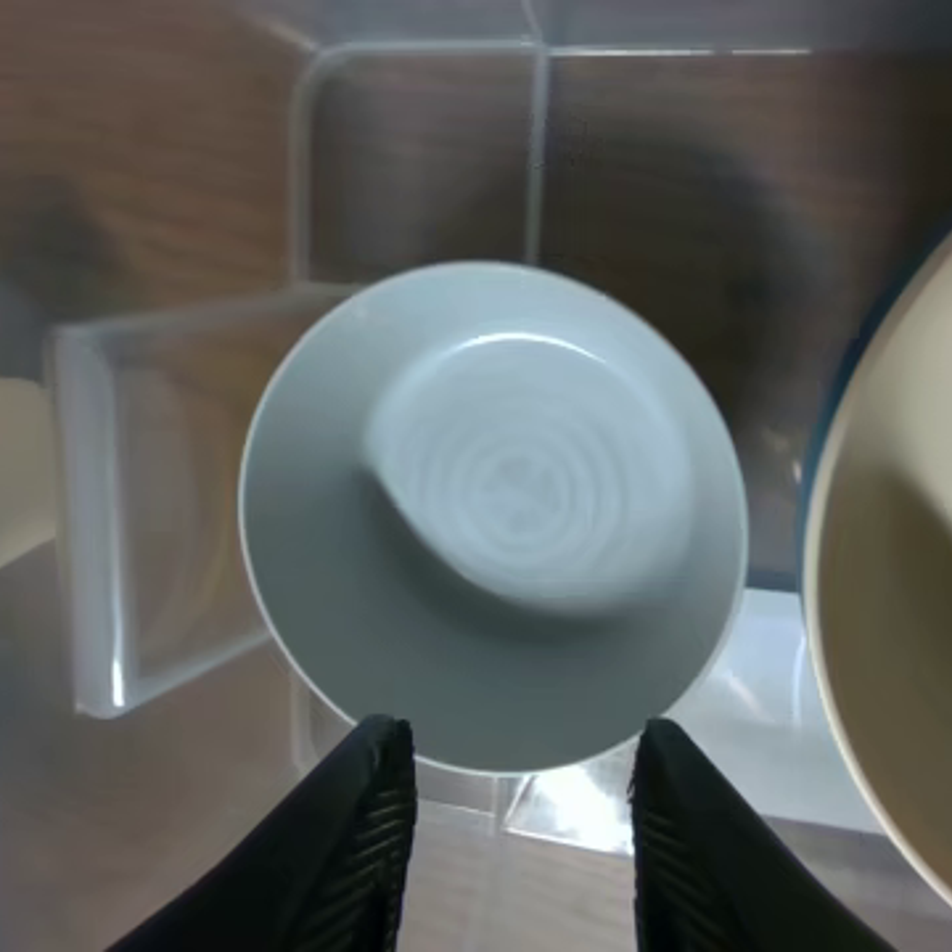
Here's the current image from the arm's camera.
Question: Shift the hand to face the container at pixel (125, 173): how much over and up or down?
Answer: Along its own axes, the gripper should go toward the container by 5.0 inches to the left and 1.8 inches up.

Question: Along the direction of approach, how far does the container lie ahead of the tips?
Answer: The forward distance from the fingertips along the gripper's axis to the container is 8.5 inches.

